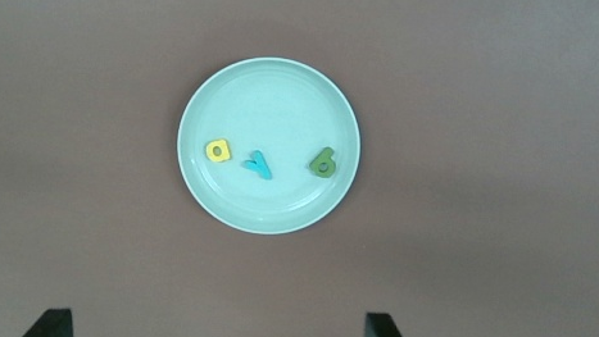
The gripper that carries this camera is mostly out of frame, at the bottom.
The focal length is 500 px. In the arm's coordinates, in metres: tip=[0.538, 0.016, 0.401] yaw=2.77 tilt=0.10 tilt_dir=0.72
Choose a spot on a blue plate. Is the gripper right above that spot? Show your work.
Blue plate: at (276, 112)
Where the gripper would land: (258, 124)
Offset right in the picture ~ 0.020 m
Offset up in the picture ~ 0.014 m
Picture right, in the arm's axes = (cos(yaw), sin(yaw)) = (cos(2.77), sin(2.77)) = (-0.932, 0.363)
Picture up, in the arm's axes = (-sin(yaw), cos(yaw)) = (-0.363, -0.932)
Move = offset right * picture right + offset up * picture up = 0.020 * (-0.932, 0.363) + 0.014 * (-0.363, -0.932) = (-0.024, -0.006) m
Goal = tip + move = (0.538, 0.016) + (-0.024, -0.006) = (0.514, 0.010) m
Distance to move = sqrt((-0.024)**2 + (-0.006)**2) = 0.025 m
Lined up (within 0.02 m)? 0.025 >= 0.02, so no
